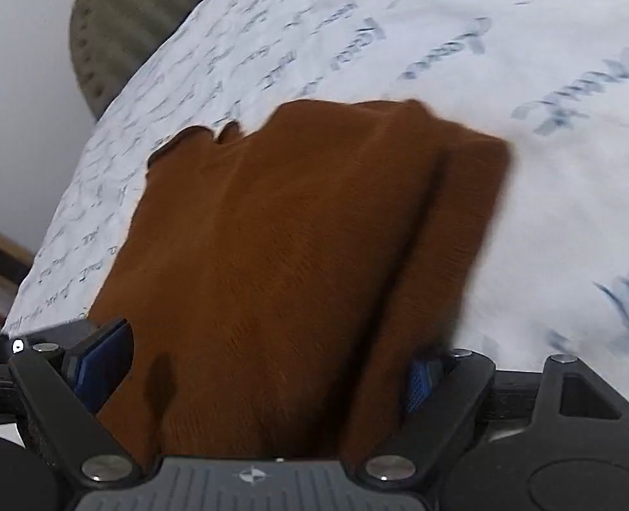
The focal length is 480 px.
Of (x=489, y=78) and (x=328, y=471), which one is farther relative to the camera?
(x=489, y=78)

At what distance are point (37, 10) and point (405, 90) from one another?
4.289ft

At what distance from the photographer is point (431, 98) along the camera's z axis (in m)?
0.171

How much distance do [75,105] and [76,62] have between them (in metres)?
0.127

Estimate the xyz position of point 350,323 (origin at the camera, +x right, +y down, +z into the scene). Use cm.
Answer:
(1.0, 1.8, 12.9)

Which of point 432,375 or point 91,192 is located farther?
point 91,192

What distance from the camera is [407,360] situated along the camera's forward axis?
111 mm

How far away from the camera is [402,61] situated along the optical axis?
0.199 meters

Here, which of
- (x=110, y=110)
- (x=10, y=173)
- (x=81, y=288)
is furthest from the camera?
(x=10, y=173)

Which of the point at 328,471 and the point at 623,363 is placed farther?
the point at 623,363

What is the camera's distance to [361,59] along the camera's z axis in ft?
0.752

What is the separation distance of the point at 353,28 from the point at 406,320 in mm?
196

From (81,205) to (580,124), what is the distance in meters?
0.588

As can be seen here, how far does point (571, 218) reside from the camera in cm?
10.7

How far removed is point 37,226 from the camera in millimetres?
1263

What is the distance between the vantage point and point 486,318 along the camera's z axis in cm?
11.6

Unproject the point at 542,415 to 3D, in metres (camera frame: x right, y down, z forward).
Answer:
(0.038, 0.026, 0.070)

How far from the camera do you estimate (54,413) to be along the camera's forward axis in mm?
66

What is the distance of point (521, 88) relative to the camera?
13.7 centimetres

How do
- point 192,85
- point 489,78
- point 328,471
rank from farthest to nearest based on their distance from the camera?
point 192,85 > point 489,78 > point 328,471

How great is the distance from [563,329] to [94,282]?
38.6cm

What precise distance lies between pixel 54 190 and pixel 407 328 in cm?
138.5

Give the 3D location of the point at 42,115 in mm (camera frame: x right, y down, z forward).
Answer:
(-757, -387, 1157)
